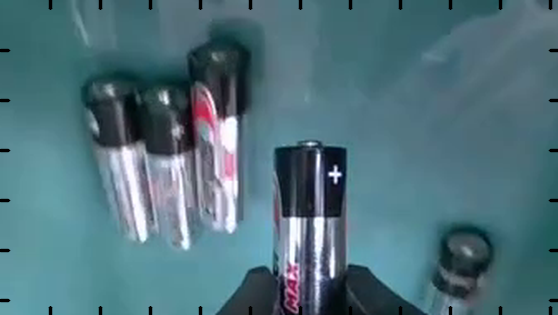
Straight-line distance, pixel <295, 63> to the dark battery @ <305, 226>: 4.8 cm.
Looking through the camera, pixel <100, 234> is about 17.9 cm away.
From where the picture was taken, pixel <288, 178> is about 9.5 cm away.
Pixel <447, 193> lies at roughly 14.2 cm from the camera.
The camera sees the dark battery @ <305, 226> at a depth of 9.3 cm.
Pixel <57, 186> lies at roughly 16.8 cm from the camera.
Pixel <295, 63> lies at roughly 12.8 cm from the camera.
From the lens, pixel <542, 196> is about 13.6 cm away.
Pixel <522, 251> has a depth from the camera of 14.8 cm.
